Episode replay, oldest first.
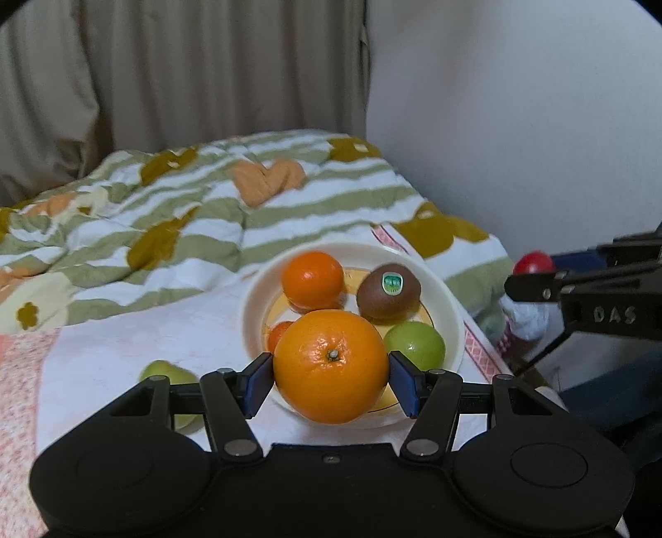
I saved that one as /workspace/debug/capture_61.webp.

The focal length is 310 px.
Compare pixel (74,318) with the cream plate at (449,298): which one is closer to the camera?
cream plate at (449,298)
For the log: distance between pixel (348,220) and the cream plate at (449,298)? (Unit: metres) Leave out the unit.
0.464
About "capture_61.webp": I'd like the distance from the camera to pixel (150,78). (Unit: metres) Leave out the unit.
0.849
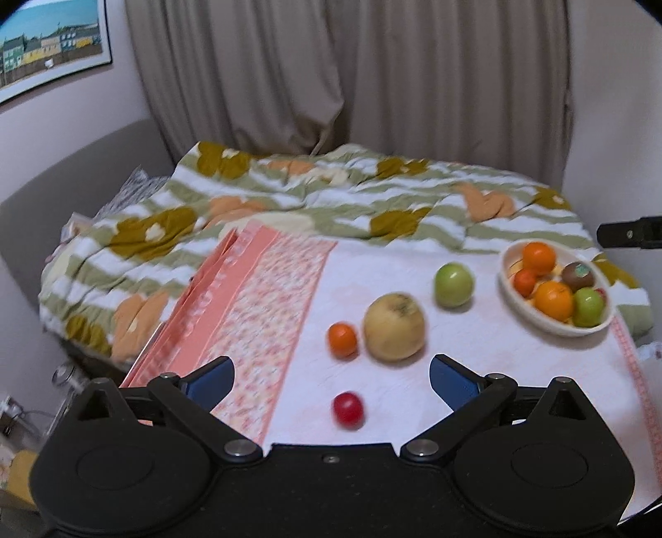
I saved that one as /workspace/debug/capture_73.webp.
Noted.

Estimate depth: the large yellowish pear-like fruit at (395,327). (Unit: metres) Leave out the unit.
0.302
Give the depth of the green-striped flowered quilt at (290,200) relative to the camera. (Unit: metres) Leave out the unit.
1.033
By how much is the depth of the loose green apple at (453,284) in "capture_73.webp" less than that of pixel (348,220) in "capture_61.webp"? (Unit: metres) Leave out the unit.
0.349
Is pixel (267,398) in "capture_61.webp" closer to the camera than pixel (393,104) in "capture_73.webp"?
Yes
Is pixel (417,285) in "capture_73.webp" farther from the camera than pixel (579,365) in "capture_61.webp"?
No
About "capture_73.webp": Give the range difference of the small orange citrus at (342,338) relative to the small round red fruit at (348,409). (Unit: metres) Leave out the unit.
0.057
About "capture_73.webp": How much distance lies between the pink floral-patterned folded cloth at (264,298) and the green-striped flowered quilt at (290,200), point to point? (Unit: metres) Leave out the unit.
0.689
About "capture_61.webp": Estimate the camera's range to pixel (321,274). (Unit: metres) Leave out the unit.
0.279
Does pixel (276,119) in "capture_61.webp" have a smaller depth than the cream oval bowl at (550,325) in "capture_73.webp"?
No
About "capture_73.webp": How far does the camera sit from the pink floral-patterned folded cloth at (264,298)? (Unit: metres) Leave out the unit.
0.426
